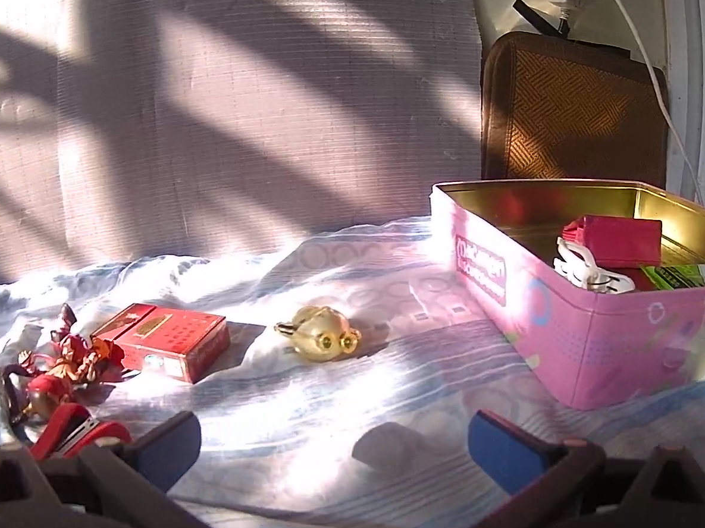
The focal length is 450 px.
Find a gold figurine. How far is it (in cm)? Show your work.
Location: (321, 334)
Endpoints: (299, 353), (340, 313)
Size in the image = √((340 - 299)² + (353 - 313)²) = 57 px
Real size ≈ 3.6 cm
Depth = focal length · real size / size in the image = 450 · 3.6 / 57 = 28.4 cm
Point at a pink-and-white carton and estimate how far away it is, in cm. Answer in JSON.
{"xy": [592, 348], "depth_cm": 20.4}
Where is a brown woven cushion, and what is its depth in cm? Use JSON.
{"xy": [569, 109], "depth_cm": 45.8}
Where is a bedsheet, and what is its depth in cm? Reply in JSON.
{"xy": [351, 447], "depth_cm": 21.2}
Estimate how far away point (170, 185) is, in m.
0.429
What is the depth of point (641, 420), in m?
0.201
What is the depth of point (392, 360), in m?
0.277
